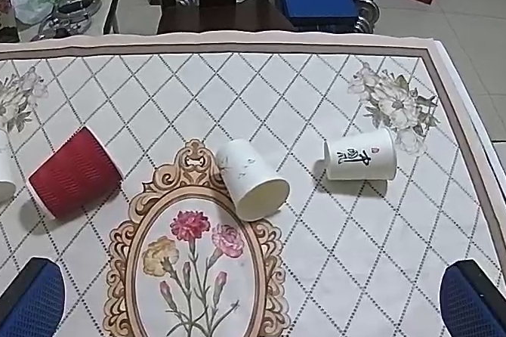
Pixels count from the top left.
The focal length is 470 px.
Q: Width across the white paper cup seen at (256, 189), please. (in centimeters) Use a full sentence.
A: The estimated width of the white paper cup seen at (256, 189) is 6.0 cm.
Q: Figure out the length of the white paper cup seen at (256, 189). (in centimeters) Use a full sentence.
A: The longest measurement of the white paper cup seen at (256, 189) is around 10.3 cm.
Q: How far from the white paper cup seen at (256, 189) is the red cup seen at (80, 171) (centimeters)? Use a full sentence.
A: The red cup seen at (80, 171) and the white paper cup seen at (256, 189) sit about 21.5 cm from each other.
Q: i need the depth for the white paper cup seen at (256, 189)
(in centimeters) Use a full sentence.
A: The white paper cup seen at (256, 189) sits 54.4 cm from the camera.
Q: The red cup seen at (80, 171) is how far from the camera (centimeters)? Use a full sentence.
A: From the viewpoint of this photo, the red cup seen at (80, 171) is 54.2 cm away.
